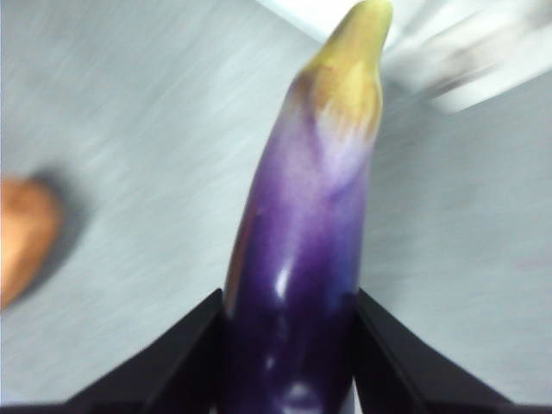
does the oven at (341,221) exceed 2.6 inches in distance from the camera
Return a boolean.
I can't tell, because I don't see any oven.
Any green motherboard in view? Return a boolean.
false
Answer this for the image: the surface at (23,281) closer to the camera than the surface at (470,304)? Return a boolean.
true
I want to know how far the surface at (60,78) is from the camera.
10.1 inches
